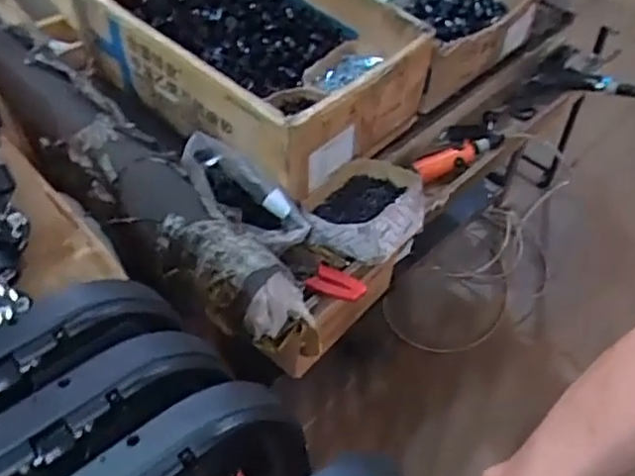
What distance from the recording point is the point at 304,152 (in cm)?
95.1

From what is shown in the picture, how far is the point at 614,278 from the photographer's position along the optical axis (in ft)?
5.887

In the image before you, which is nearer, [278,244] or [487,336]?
[278,244]

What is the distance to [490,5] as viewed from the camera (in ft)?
4.184

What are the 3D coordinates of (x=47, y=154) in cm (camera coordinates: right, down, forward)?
(-34.0, -10.3, 84.2)

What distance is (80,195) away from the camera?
32.03 inches

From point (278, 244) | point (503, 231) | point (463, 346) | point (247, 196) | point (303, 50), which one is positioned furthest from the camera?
point (503, 231)

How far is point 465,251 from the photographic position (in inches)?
71.52

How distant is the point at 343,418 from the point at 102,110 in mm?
937

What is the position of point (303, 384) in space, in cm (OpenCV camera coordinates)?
(-3.1, 33.9, 145.7)

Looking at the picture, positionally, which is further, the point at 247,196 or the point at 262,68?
the point at 262,68

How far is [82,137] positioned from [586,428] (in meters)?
0.677

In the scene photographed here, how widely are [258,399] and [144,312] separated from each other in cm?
11.3

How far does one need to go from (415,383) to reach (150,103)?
90.8cm

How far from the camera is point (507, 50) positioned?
1224 mm

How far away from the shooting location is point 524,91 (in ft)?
4.135

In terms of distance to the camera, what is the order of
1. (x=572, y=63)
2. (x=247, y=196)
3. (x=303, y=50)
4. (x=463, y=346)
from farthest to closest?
(x=463, y=346)
(x=572, y=63)
(x=303, y=50)
(x=247, y=196)

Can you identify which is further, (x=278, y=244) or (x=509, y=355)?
(x=509, y=355)

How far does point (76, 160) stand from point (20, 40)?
319mm

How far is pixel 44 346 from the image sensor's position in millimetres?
441

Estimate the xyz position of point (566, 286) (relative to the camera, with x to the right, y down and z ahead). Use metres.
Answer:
(0.696, 0.136, 1.746)

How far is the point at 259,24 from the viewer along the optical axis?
3.986ft

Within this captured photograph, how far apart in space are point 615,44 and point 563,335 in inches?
30.30
